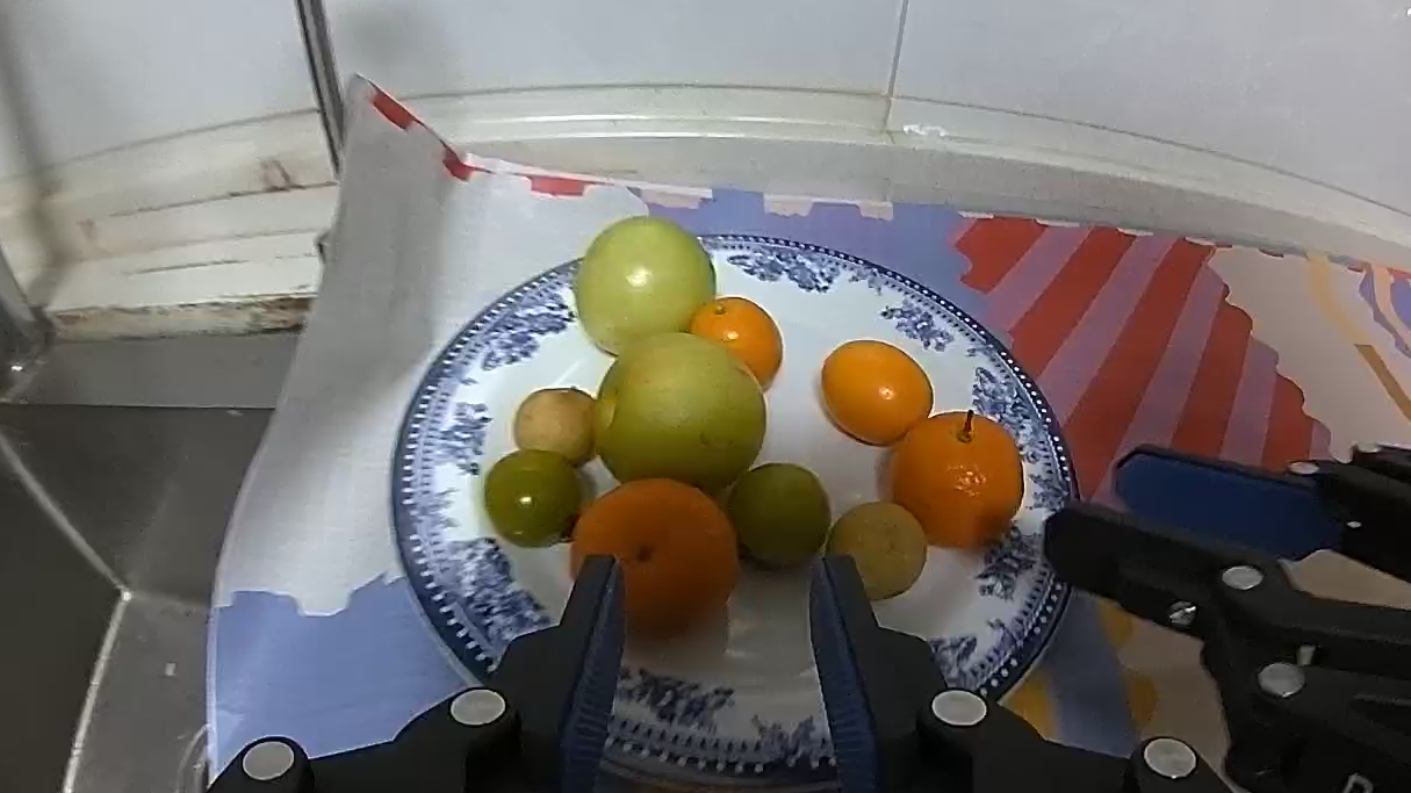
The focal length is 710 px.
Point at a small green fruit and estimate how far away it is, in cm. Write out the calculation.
Pixel: (779, 512)
Endpoints: (762, 466), (801, 564)
Span in the image = √((801 - 762)² + (564 - 466)²) = 105 px
Real span ≈ 2.9 cm
Distance from the camera = focal length · real span / span in the image = 710 · 2.9 / 105 = 19.6 cm
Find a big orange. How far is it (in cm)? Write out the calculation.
Pixel: (656, 549)
Endpoints: (603, 495), (718, 610)
Span in the image = √((718 - 603)² + (610 - 495)²) = 163 px
Real span ≈ 4.0 cm
Distance from the camera = focal length · real span / span in the image = 710 · 4.0 / 163 = 17.4 cm
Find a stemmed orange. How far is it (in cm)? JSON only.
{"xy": [958, 477], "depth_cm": 18.9}
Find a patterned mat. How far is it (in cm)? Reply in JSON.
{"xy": [1168, 301], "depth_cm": 31.4}
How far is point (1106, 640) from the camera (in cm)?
18.5
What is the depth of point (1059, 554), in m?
0.137
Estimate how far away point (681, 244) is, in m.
0.237
